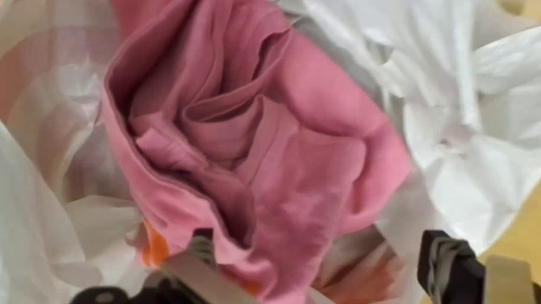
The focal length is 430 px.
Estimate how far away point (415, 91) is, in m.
0.229
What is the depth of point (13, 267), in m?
0.181
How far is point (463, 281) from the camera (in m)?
0.135
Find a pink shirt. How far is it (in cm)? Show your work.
Pixel: (306, 168)
Opposite edges: (118, 23), (335, 238)
Apparent size = √((335 − 118)² + (238 − 23)²) = 305 px
Physical size ≈ 17.7 cm
Depth = focal length × physical size ÷ apparent size = 430 × 17.7 ÷ 305 = 25.0 cm
